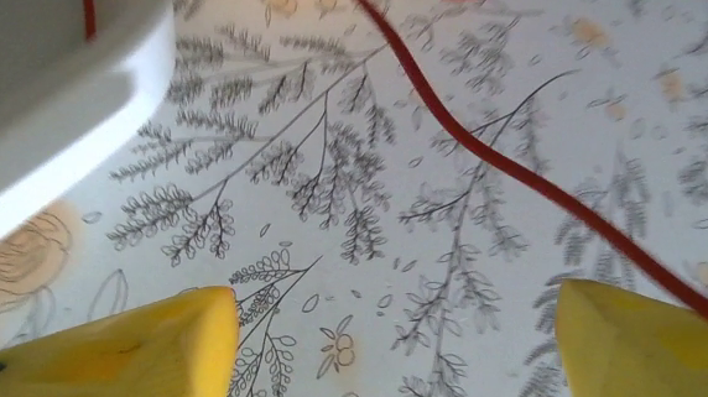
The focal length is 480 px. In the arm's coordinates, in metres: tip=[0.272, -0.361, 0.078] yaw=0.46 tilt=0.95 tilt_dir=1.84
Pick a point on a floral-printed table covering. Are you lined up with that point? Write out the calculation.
Floral-printed table covering: pixel (392, 270)
Going straight down, the gripper lands at: (347, 333)
Offset right in the image ≈ 0.014 m
Offset up in the image ≈ 0.020 m
Image right, in the arm's axes = (cos(yaw), sin(yaw)) = (cos(0.46), sin(0.46)) = (0.896, 0.444)
Image up, in the arm's axes = (-sin(yaw), cos(yaw)) = (-0.444, 0.896)
Move = offset right × image right + offset up × image up = 0.014 × (0.896, 0.444) + 0.020 × (-0.444, 0.896) = (0.004, 0.024) m
Goal = tip + move = (0.272, -0.361) + (0.004, 0.024) = (0.276, -0.337) m
Length of the move = √(0.004² + 0.024²) = 0.024 m
Lined up (within 0.02 m)? 0.024 ≥ 0.02, so no
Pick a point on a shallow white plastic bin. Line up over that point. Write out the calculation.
Shallow white plastic bin: pixel (68, 99)
Going straight down, the gripper lands at: (347, 333)
Offset right in the image ≈ -0.068 m
Offset up in the image ≈ 0.038 m
Image right, in the arm's axes = (cos(yaw), sin(yaw)) = (cos(0.46), sin(0.46)) = (0.896, 0.444)
Image up, in the arm's axes = (-sin(yaw), cos(yaw)) = (-0.444, 0.896)
Move = offset right × image right + offset up × image up = -0.068 × (0.896, 0.444) + 0.038 × (-0.444, 0.896) = (-0.078, 0.004) m
Goal = tip + move = (0.272, -0.361) + (-0.078, 0.004) = (0.194, -0.357) m
Length of the move = √((-0.078)² + 0.004²) = 0.078 m
Lined up before moving (within 0.02 m)? 0.078 ≥ 0.02, so no
